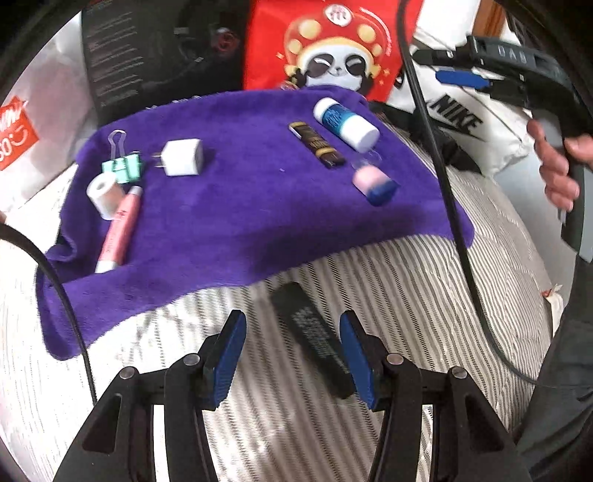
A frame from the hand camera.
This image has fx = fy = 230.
Question: Going by depth from the camera, is pixel [129, 182] the nearer one relative to pixel [227, 374]?
(a) No (b) Yes
Answer: (a) No

Question: How far is pixel [281, 280] from where the picture was taken?
(a) 305 millimeters (b) 148 millimeters (c) 628 millimeters
Answer: (b) 148 millimeters

Question: Give the depth of pixel [135, 334] relative to the camera.
(a) 168 millimeters (b) 115 millimeters
Answer: (b) 115 millimeters

Question: What is the true 3D distance from pixel [135, 334] to pixel [282, 115]?
(a) 267 millimeters (b) 157 millimeters
Answer: (a) 267 millimeters

Question: Is pixel [374, 361] further away from the camera than pixel [390, 267]?
(a) No (b) Yes
Answer: (a) No

Question: pixel [282, 115] further than 100 millimeters from cam
(a) No (b) Yes
Answer: (b) Yes

